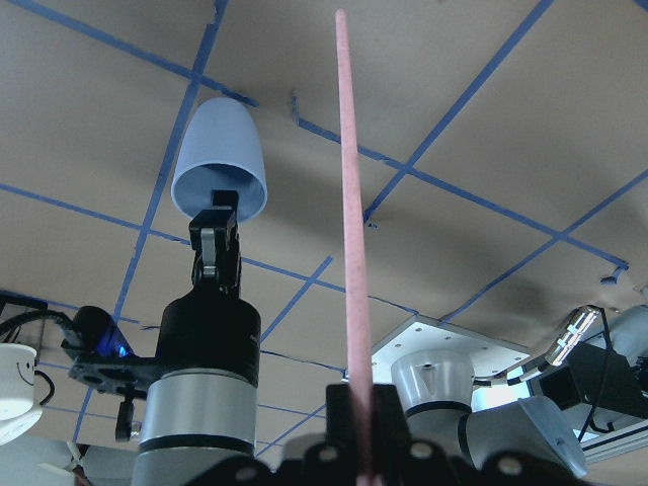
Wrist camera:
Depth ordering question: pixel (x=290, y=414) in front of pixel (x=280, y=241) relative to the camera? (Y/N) N
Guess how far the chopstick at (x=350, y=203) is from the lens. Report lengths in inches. 7.9
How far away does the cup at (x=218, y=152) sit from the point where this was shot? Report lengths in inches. 15.3
